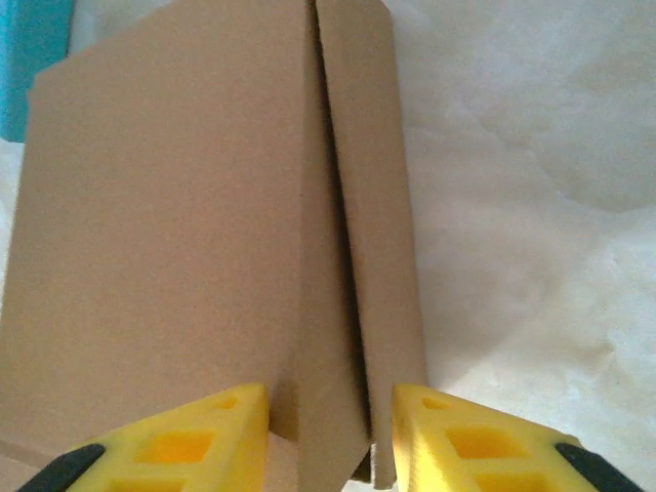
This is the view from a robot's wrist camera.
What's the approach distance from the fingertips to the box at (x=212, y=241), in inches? 1.4 in
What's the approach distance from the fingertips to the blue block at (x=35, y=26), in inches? 7.4 in
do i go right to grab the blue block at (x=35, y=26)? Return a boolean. false
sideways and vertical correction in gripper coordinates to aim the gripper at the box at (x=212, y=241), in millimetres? left 33 mm / up 25 mm
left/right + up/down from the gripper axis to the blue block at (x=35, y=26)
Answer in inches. left 6.4 in / up 3.5 in
